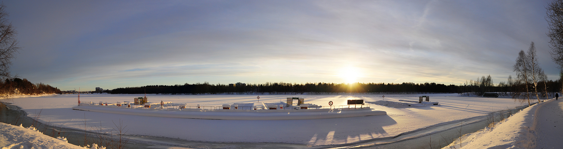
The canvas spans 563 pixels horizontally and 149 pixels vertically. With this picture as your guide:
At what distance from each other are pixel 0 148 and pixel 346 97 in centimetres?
6481

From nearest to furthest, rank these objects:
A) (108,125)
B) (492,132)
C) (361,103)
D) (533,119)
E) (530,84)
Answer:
(492,132) < (533,119) < (108,125) < (361,103) < (530,84)

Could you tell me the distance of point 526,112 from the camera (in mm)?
15445

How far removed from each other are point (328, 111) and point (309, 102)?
2015cm

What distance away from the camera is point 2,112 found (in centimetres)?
2711

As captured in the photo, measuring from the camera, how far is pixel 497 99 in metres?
53.4

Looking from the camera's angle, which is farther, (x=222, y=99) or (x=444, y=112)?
(x=222, y=99)

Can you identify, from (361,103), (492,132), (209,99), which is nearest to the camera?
(492,132)

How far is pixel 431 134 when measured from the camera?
1395 cm

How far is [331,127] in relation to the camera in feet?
52.2

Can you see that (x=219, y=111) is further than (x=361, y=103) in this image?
No

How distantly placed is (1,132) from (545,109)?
31143 mm

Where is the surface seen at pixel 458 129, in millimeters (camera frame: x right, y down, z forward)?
(11310, 3495, 15469)

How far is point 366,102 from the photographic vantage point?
40.2 metres

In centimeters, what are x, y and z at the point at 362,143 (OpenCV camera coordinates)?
(389, 329, 1167)

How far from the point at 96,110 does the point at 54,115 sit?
4.17 metres

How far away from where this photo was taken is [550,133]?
9125 millimetres

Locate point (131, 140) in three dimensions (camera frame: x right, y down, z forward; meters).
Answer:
(-7.62, 3.33, 12.27)

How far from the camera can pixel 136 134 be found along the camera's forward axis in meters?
13.9

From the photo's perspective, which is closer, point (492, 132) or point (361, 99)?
point (492, 132)

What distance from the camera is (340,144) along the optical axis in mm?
11352

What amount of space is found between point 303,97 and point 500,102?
42412mm

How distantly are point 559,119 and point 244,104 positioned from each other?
2551cm
